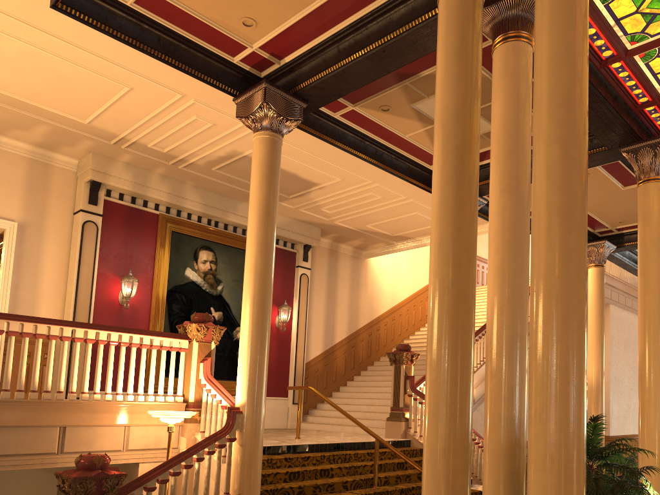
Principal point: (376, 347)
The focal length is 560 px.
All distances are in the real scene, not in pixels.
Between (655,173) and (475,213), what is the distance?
4.95 meters

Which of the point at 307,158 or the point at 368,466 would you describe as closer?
the point at 368,466

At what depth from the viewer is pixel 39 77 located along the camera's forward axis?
7394mm

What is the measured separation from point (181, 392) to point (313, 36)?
453 cm

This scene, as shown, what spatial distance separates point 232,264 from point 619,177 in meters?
7.73

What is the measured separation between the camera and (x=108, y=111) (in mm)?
8246

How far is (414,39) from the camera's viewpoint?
5.76 m

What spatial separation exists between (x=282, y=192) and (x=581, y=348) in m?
8.96

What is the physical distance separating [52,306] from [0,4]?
492cm

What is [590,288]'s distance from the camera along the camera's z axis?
12.5 meters

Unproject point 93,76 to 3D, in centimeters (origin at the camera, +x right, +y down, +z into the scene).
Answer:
(-373, -355, 734)

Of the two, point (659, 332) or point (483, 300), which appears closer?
point (659, 332)

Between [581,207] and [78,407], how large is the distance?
559cm

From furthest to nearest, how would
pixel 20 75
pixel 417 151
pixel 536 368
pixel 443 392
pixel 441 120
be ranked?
pixel 417 151 > pixel 20 75 > pixel 441 120 > pixel 443 392 > pixel 536 368

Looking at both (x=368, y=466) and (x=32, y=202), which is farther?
(x=32, y=202)

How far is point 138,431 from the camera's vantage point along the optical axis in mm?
6834

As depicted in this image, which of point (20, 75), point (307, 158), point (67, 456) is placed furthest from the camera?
point (307, 158)

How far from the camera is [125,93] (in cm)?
774

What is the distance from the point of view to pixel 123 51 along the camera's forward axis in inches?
268

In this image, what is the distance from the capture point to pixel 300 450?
8361 millimetres

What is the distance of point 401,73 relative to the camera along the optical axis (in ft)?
22.5

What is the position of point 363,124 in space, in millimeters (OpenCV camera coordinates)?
(-195, -3246, 8148)

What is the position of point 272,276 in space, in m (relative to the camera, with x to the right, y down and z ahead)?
(-1.23, -0.85, 6.75)
